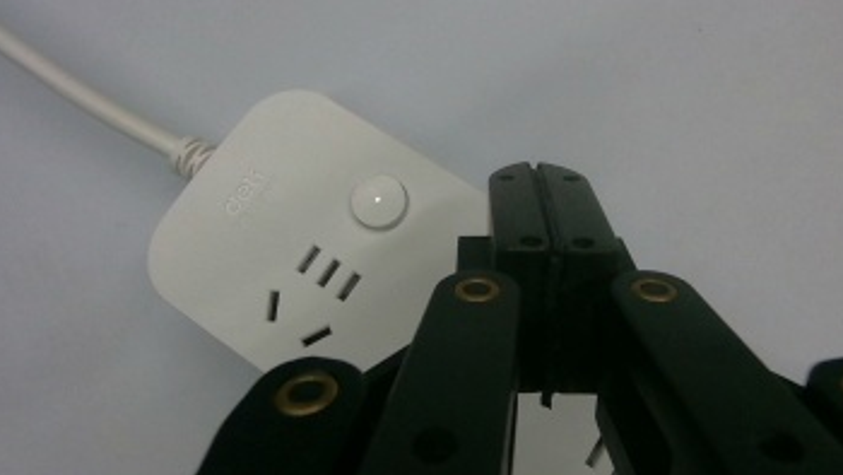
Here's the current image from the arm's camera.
Measure the width of the round button at column 381, row 194 from the image. [m] Digits only.
0.014
How far is the round button at column 381, row 194 from me, looking through this camera, in m? Digits only.
0.137
